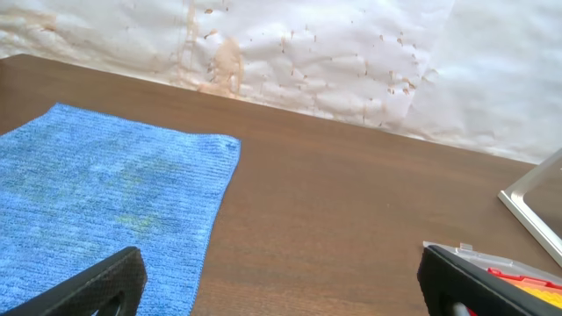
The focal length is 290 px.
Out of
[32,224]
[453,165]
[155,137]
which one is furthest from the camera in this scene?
[453,165]

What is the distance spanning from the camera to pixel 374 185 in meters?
0.441

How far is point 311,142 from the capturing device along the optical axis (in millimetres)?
511

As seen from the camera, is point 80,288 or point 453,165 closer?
point 80,288

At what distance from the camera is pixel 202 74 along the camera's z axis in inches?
23.11

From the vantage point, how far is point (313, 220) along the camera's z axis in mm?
351

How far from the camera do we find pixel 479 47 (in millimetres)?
535

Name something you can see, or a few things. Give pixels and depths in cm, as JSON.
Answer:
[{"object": "tip box", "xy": [518, 272], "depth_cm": 33.8}, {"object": "cloth", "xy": [97, 202], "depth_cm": 30.3}]

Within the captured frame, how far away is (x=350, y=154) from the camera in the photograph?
503 mm

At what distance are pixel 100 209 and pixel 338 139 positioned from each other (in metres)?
0.404

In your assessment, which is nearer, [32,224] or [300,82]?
[32,224]

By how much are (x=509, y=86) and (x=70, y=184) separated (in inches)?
30.08

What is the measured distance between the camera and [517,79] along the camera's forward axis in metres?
0.561

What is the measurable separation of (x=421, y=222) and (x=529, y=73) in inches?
16.73

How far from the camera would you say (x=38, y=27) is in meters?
0.558

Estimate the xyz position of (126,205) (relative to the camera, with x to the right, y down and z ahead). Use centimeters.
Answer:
(-16.0, 5.1, 30.8)

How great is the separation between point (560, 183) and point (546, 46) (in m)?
0.277

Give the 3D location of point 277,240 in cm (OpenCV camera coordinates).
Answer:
(0.2, 8.9, 31.4)
